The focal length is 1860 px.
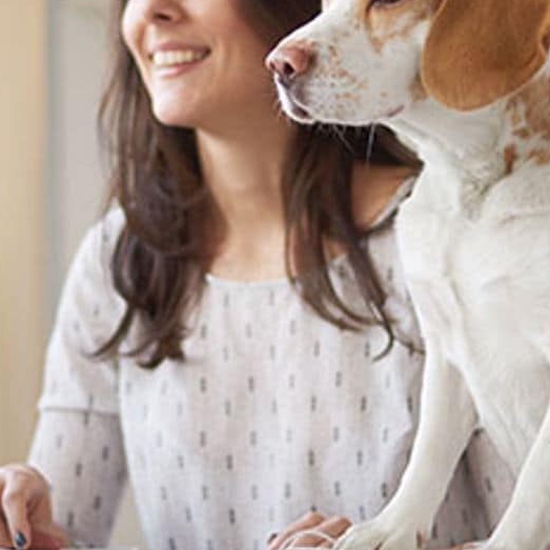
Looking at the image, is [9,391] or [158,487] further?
[9,391]

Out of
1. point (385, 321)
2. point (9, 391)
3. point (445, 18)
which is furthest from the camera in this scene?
point (9, 391)

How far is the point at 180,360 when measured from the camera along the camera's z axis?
1.78m

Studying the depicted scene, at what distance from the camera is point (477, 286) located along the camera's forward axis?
1129 mm

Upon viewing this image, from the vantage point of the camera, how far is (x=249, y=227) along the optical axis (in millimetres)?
1808

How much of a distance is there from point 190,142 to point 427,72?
80 centimetres

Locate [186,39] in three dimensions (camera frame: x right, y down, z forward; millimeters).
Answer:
(-83, -222, 1741)

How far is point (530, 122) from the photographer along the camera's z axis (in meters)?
1.12

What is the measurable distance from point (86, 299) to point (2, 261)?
0.69 metres

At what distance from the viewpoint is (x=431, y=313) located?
1.18m

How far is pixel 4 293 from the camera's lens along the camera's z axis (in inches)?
99.0

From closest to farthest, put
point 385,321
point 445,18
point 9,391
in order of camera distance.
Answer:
point 445,18 < point 385,321 < point 9,391

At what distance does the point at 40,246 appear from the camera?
8.53 ft

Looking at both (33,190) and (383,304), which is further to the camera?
(33,190)

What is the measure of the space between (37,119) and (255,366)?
0.92 m

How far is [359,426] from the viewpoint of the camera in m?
1.72

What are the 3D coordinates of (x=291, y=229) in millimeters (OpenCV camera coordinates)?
(16, -43, 1755)

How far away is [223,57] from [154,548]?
476 mm

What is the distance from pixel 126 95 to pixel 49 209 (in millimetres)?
914

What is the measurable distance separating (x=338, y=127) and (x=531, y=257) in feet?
2.12

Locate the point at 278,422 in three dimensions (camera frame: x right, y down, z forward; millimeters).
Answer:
(3, 138, 1748)

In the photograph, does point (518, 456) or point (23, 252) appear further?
point (23, 252)

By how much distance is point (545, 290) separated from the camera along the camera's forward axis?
110cm
